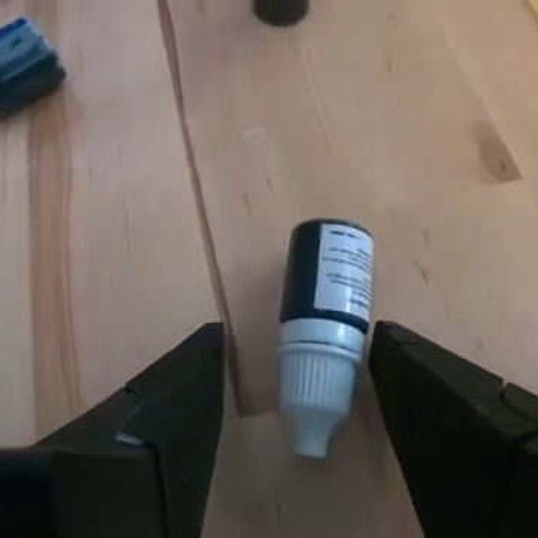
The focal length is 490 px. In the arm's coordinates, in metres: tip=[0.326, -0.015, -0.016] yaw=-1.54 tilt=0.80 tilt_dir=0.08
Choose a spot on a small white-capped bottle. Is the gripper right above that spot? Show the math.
Small white-capped bottle: pixel (328, 289)
Where the gripper would land: (309, 348)
Gap right in the image ~ 0.003 m
Gap up in the image ~ 0.008 m
Image right, in the arm's axes = (cos(yaw), sin(yaw)) = (cos(-1.54), sin(-1.54)) = (0.031, -1.000)
Image up, in the arm's axes = (-sin(yaw), cos(yaw)) = (1.000, 0.031)
Move = gap right * image right + gap up * image up = 0.003 * (0.031, -1.000) + 0.008 * (1.000, 0.031) = (0.008, -0.003) m
Target = tip + move = (0.326, -0.015) + (0.008, -0.003) = (0.334, -0.018) m
Length of the move = sqrt(0.008**2 + (-0.003)**2) = 0.009 m
Lined up (within 0.02 m)? 0.009 < 0.02, so yes
